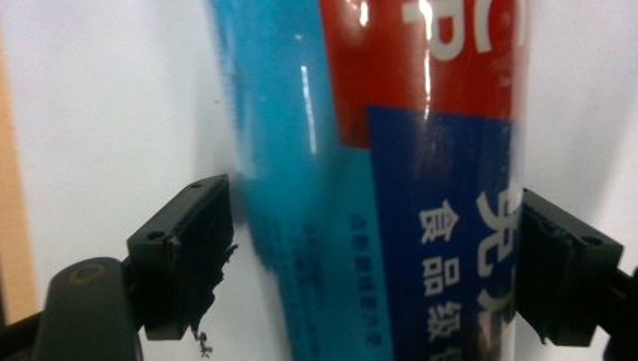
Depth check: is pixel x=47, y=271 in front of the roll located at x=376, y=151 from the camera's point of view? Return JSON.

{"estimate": false}

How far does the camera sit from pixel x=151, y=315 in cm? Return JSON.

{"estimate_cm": 6.3}

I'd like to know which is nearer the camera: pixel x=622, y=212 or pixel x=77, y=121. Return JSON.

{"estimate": "pixel x=77, y=121"}

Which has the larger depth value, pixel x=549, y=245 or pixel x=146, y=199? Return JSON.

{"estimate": "pixel x=146, y=199"}

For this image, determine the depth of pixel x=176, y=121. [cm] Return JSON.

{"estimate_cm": 10.0}

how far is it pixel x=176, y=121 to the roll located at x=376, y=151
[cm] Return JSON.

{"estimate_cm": 7.6}

